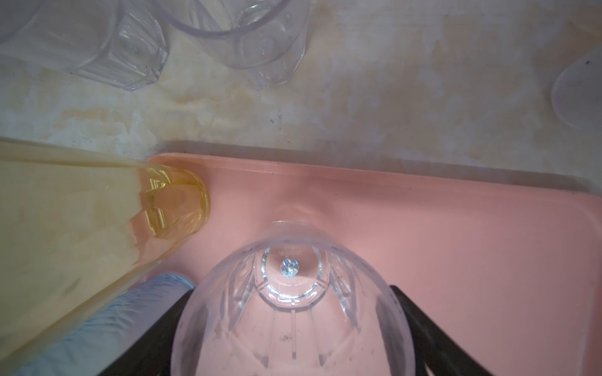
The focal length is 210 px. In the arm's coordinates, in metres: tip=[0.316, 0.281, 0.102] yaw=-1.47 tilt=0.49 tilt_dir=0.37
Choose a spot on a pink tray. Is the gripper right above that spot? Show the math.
Pink tray: at (490, 252)
Going straight down, the gripper lands at: (304, 241)
Gap right in the image ≈ 0.146 m
Gap up in the image ≈ -0.004 m
Image right, in the arm's axes = (cos(yaw), sin(yaw)) = (cos(-1.47), sin(-1.47)) = (0.101, -0.995)
Image up, in the arm's axes = (-sin(yaw), cos(yaw)) = (0.995, 0.101)
Move = gap right × image right + gap up × image up = 0.146 × (0.101, -0.995) + (-0.004) × (0.995, 0.101) = (0.011, -0.146) m
Target = tip + move = (0.316, 0.281) + (0.011, -0.146) = (0.327, 0.135) m
Length of the move = √(0.011² + (-0.146)²) = 0.146 m
Lined up (within 0.02 m)? 0.146 ≥ 0.02, so no
